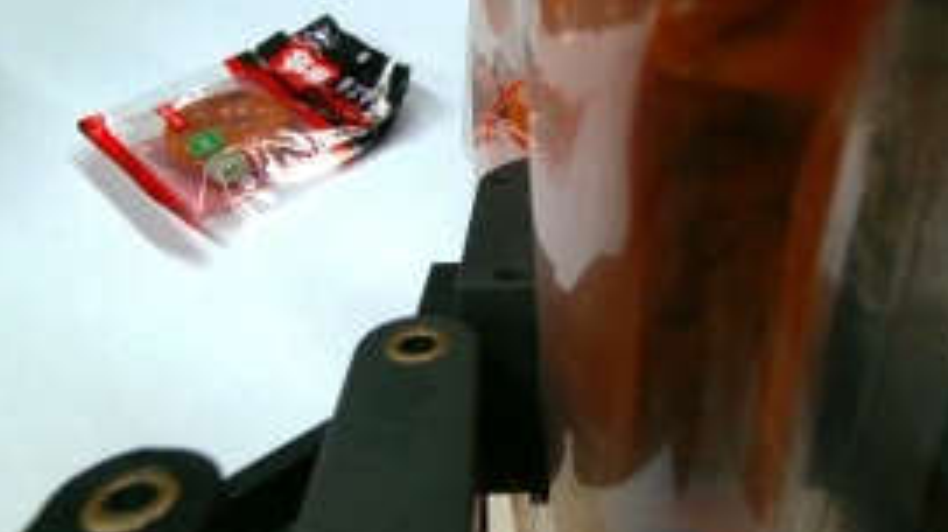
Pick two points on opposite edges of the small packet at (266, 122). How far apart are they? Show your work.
Physical span ≈ 14.9 cm
Opposite edges: (134, 181), (403, 63)
Span in pixels = √((403 − 134)² + (181 − 63)²) = 294 px
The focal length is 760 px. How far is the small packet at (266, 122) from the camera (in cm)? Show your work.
Depth = focal length × physical span ÷ span in pixels = 760 × 14.9 ÷ 294 = 38.5 cm
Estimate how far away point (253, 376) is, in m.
0.304
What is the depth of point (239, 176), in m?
0.373
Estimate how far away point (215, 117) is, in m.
0.393
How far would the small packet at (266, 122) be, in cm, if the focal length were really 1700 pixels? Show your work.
Depth = focal length × physical span ÷ span in pixels = 1700 × 14.9 ÷ 294 = 86.2 cm
